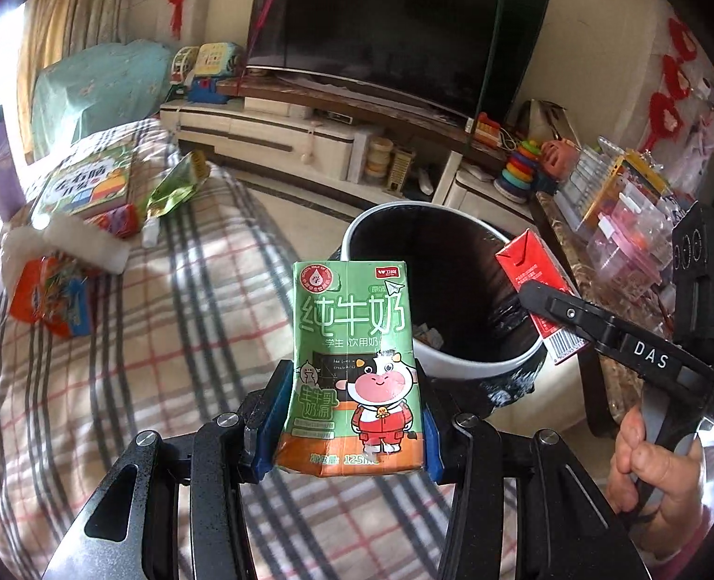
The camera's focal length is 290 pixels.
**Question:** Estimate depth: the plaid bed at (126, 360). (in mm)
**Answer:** 142 millimeters

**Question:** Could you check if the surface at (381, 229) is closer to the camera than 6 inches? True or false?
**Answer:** False

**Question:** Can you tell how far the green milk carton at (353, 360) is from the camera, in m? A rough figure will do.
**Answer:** 0.09 meters

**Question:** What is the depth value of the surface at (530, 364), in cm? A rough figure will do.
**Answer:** 19 centimeters

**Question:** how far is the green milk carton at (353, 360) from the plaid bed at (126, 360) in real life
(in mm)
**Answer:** 159 millimeters

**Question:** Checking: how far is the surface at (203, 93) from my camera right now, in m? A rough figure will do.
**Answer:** 1.04 meters

